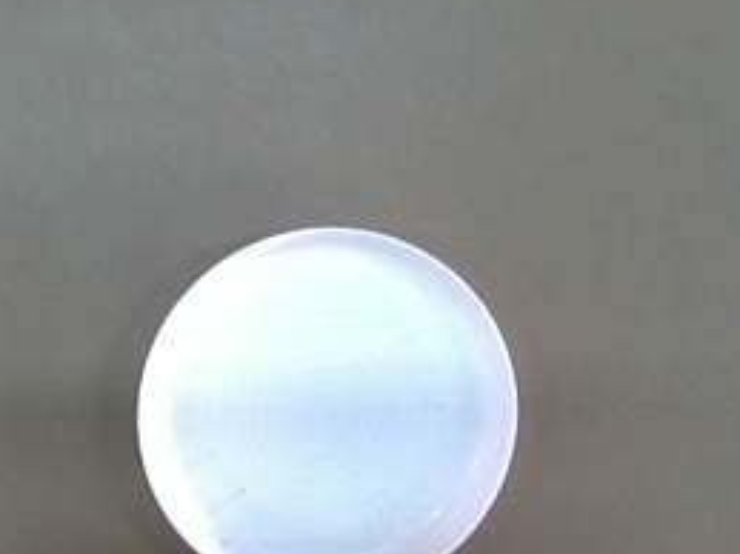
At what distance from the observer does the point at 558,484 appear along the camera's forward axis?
0.573 meters

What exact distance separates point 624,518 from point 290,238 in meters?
0.227

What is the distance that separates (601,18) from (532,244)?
0.360ft

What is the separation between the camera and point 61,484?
1.759 ft

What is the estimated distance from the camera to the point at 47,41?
0.524 metres

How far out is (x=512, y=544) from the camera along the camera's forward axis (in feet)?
1.876

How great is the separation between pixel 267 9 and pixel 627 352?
0.244 metres

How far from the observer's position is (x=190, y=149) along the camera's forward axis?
536 mm

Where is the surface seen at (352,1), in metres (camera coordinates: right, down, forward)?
(-0.010, -0.128, 0.543)

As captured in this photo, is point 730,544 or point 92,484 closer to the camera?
point 92,484

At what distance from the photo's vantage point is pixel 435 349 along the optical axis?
21.91 inches

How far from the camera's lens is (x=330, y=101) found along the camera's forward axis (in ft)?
1.787

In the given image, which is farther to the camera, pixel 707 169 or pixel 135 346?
pixel 707 169

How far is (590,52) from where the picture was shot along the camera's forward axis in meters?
0.561

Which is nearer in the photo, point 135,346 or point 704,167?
point 135,346

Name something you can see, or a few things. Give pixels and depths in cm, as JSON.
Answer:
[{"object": "pale pink plate", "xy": [324, 418], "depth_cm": 55.1}]

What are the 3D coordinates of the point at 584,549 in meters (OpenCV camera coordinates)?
(0.110, 0.142, 0.578)

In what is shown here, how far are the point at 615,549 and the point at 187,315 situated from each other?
9.97 inches
